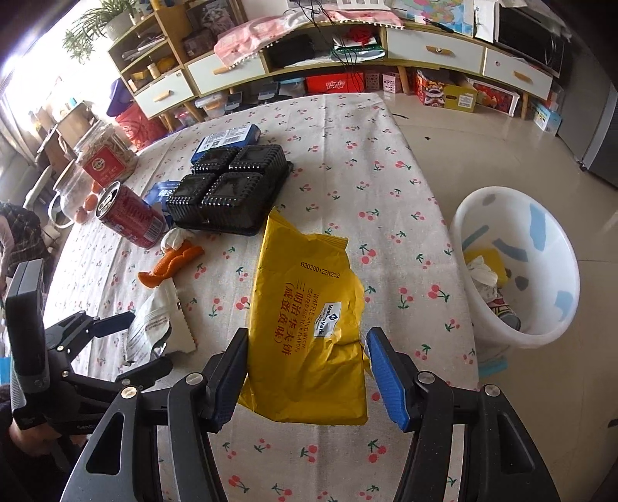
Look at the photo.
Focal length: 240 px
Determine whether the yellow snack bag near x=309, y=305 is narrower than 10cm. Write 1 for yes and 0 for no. 1
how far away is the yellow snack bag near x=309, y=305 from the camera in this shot The depth is 12.3cm.
